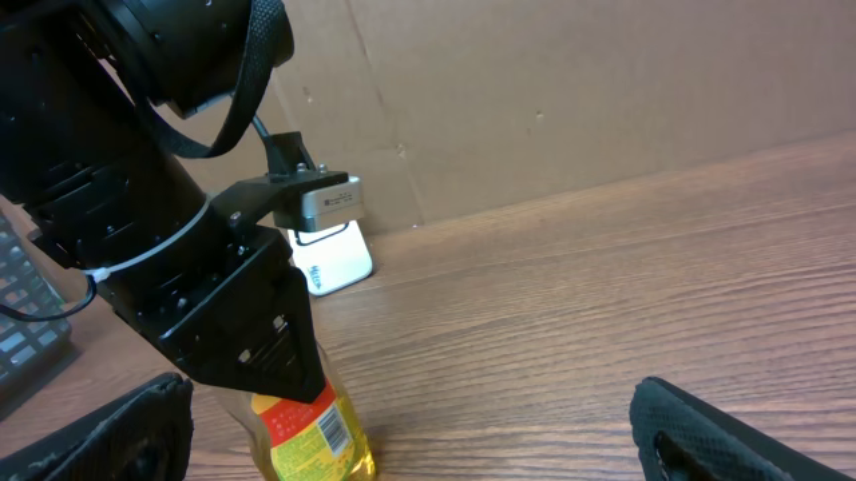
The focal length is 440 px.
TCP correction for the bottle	0.066 m left; 0.131 m down.
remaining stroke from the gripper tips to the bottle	0.102 m.
